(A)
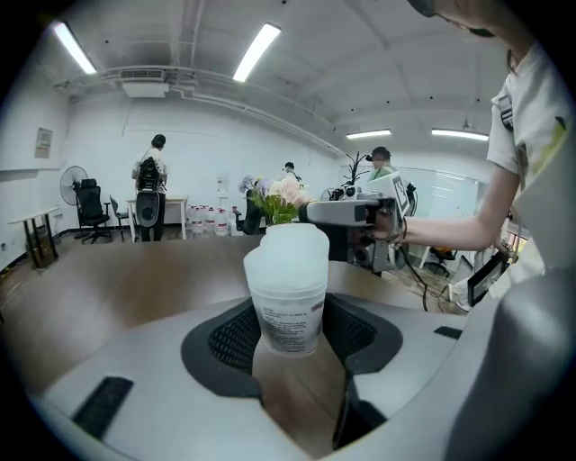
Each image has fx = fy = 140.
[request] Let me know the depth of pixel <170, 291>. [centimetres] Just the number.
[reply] 26
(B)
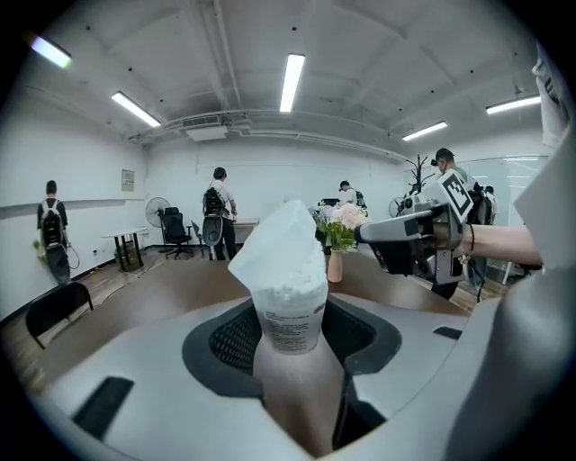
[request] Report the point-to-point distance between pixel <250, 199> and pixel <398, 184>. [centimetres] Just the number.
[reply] 472
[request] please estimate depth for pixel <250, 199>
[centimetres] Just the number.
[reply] 315
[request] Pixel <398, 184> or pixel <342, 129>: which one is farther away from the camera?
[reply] pixel <398, 184>
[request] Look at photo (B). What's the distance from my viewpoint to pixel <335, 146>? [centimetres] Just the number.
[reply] 328
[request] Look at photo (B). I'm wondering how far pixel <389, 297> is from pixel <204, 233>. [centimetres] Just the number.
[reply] 199
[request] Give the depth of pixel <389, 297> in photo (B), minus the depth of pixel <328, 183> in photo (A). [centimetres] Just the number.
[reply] -434
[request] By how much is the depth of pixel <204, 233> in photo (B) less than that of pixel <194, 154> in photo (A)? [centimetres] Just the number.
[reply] 59
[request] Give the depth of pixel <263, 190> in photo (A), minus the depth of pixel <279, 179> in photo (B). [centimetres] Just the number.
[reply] -279
